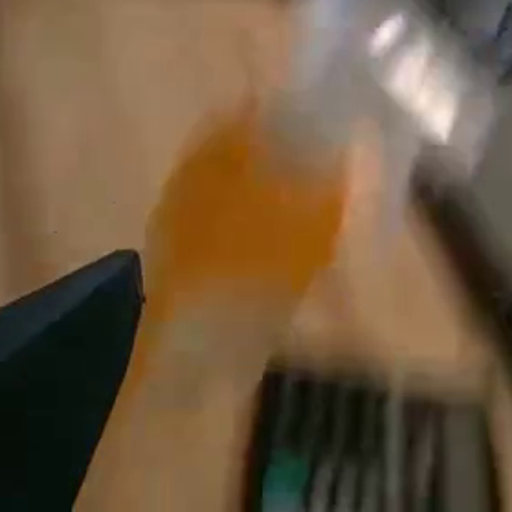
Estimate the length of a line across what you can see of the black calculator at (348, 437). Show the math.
Physical span ≈ 15.0 cm
Edges: (252, 437), (490, 437)
Apparent span = 490 - 252 = 238 px
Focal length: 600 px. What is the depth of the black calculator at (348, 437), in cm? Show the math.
Distance = focal length * physical span / apparent span = 600 * 15.0 / 238 = 37.8 cm
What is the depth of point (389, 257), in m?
0.484
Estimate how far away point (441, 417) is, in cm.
37.7
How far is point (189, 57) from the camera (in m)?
0.522
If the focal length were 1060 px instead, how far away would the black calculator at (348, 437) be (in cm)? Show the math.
Distance = focal length * physical span / apparent span = 1060 * 15.0 / 238 = 66.8 cm
